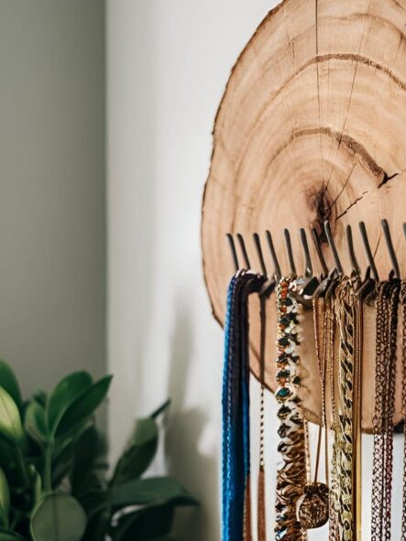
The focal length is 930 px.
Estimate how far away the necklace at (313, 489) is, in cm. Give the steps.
Opposite edges: (313, 299), (312, 530)
Physical span ≈ 22.0 cm
Span in pixels = √((313 - 312)² + (530 - 299)²) = 231 px
Distance = focal length × physical span / span in pixels = 930 × 22.0 / 231 = 88.6 cm
